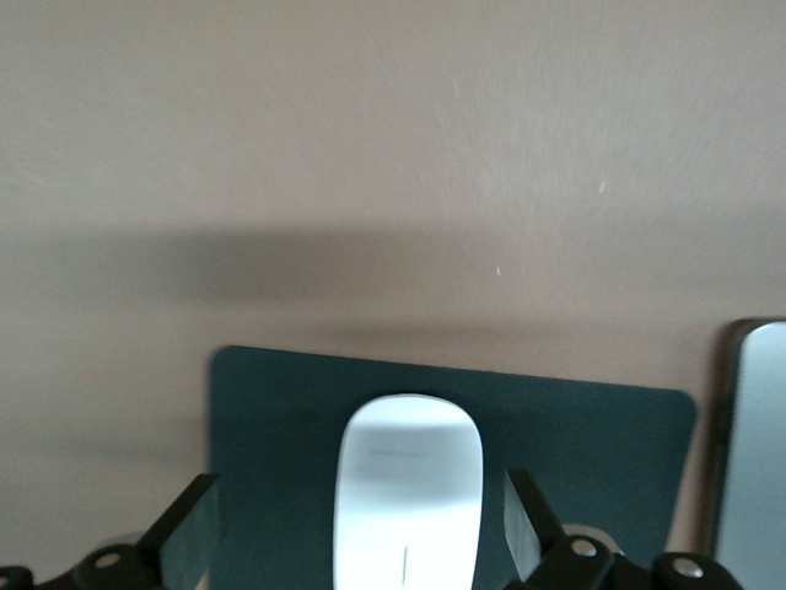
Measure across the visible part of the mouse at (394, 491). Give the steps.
Physical size ≈ 5.9 cm
Edges: (335, 491), (482, 491)
Size in pixels = 482 − 335 = 147 px
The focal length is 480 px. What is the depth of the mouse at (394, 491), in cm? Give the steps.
Depth = focal length × physical size ÷ size in pixels = 480 × 5.9 ÷ 147 = 19.3 cm
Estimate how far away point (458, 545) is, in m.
0.19
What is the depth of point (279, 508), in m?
0.21
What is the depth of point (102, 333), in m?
0.20
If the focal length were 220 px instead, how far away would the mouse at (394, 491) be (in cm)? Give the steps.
Depth = focal length × physical size ÷ size in pixels = 220 × 5.9 ÷ 147 = 8.8 cm
